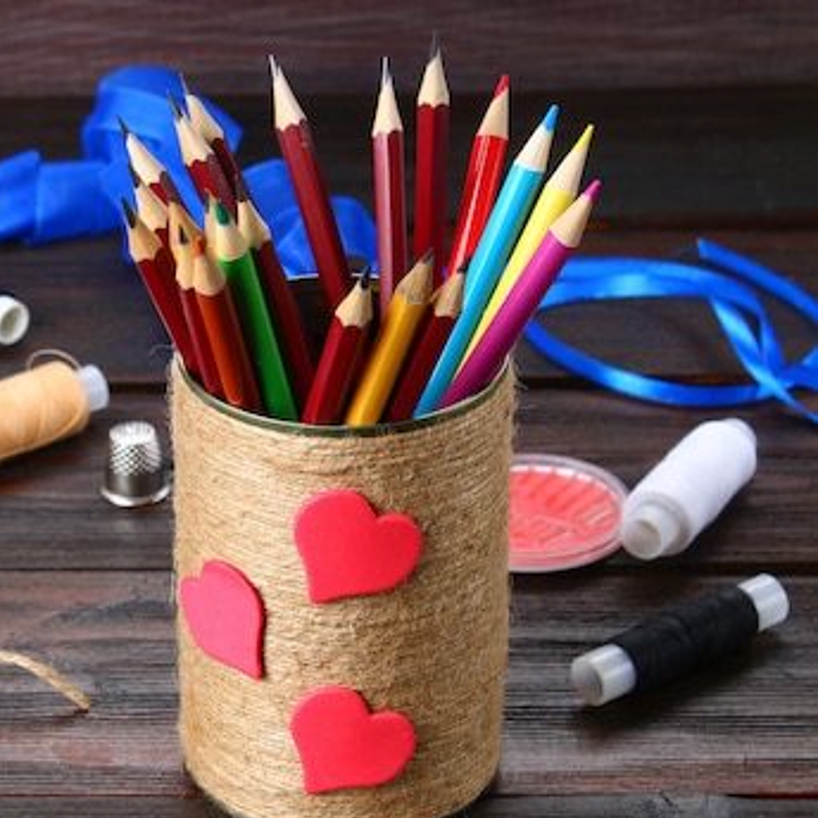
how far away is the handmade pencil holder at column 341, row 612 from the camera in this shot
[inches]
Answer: 31.2 inches
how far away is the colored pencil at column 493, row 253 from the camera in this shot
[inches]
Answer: 30.6 inches
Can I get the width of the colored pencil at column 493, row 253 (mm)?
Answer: 7 millimeters
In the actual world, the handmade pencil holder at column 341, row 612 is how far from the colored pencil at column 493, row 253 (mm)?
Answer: 99 millimeters
